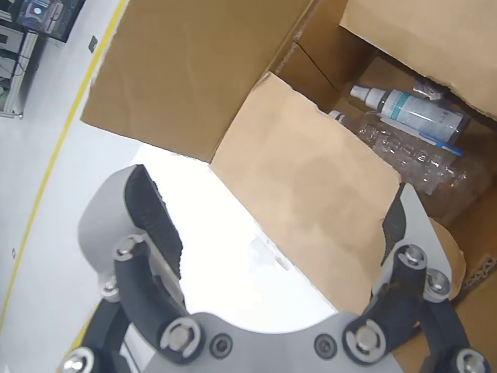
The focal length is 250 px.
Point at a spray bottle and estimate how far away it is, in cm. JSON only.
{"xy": [412, 111], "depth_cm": 28.1}
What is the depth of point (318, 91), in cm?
31.2
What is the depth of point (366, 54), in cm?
32.1
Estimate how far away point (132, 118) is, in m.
0.217
